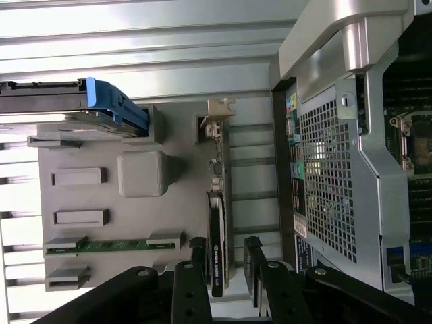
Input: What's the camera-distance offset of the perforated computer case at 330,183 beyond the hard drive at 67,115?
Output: roughly 44mm
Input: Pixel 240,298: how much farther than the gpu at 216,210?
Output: roughly 86mm
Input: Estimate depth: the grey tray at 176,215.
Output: roughly 305mm
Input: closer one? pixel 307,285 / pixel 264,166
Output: pixel 307,285
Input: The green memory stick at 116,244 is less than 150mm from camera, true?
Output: no
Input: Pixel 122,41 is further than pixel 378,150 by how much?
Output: roughly 153mm
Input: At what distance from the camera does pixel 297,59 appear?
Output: roughly 210mm
